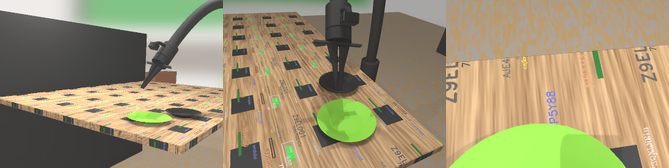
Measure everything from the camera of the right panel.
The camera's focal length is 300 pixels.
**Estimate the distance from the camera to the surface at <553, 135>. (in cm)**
29.3 centimetres

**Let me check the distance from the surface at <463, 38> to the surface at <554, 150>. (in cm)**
118.0 centimetres

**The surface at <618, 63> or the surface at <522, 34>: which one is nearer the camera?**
the surface at <618, 63>

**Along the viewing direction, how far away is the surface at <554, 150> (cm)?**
29.0 centimetres

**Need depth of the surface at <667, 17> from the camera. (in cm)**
145.8 centimetres

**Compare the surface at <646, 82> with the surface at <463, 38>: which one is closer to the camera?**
the surface at <646, 82>

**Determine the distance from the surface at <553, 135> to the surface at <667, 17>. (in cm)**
134.6 centimetres

